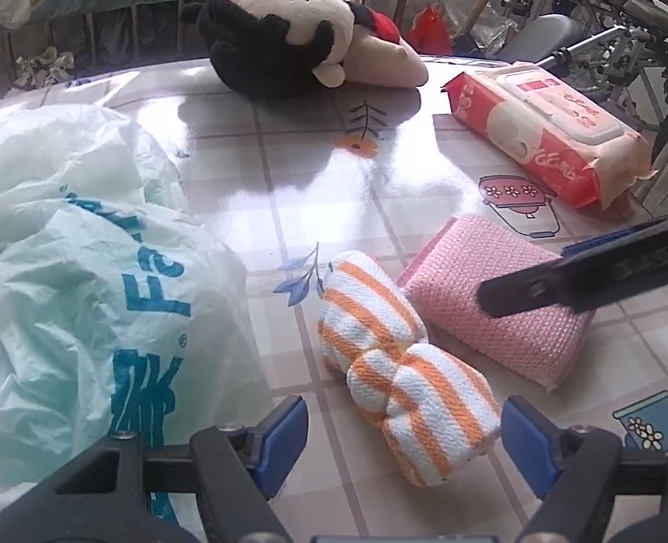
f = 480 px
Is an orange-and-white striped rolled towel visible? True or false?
true
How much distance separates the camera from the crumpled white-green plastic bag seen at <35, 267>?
about 10.4 centimetres
